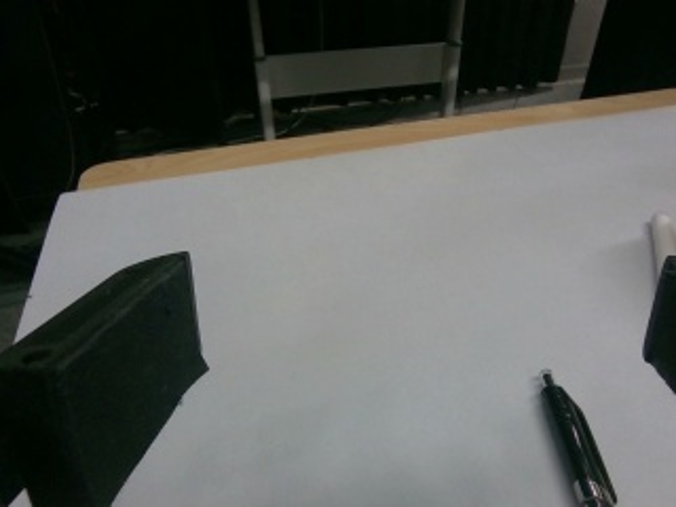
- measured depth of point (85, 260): 30.5 cm
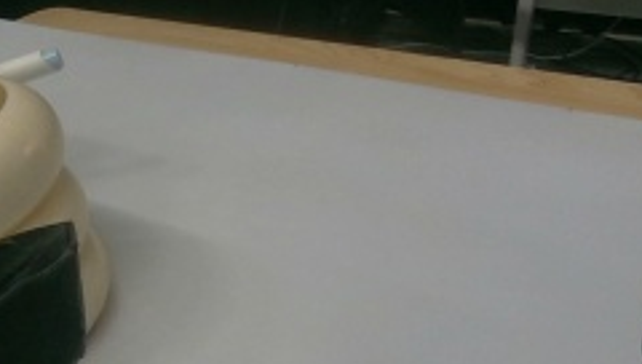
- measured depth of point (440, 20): 186.2 cm
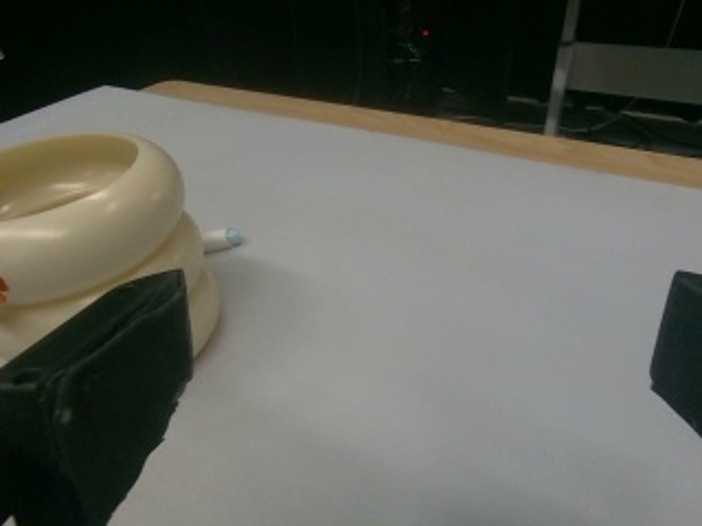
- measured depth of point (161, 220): 19.5 cm
